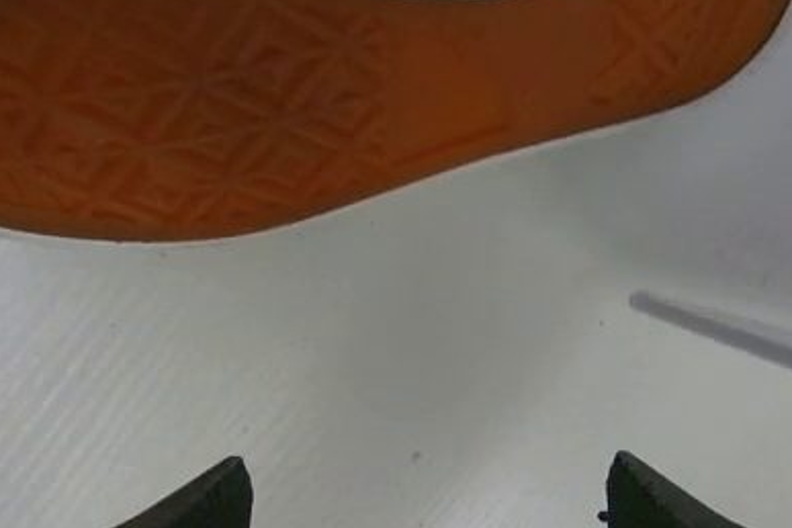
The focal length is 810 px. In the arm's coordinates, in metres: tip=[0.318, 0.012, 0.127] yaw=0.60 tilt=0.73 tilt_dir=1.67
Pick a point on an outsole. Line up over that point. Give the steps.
Outsole: pixel (125, 97)
Where the gripper would land: (278, 346)
Offset right in the image ≈ -0.041 m
Offset up in the image ≈ 0.071 m
Image right, in the arm's axes = (cos(yaw), sin(yaw)) = (cos(0.60), sin(0.60)) = (0.825, 0.565)
Image up, in the arm's axes = (-sin(yaw), cos(yaw)) = (-0.565, 0.825)
Move = offset right × image right + offset up × image up = -0.041 × (0.825, 0.565) + 0.071 × (-0.565, 0.825) = (-0.074, 0.035) m
New position = tip + move = (0.318, 0.012) + (-0.074, 0.035) = (0.244, 0.047) m
Length of the move = √((-0.074)² + 0.035²) = 0.082 m
Lined up already (within 0.02 m)? 0.082 ≥ 0.02, so no
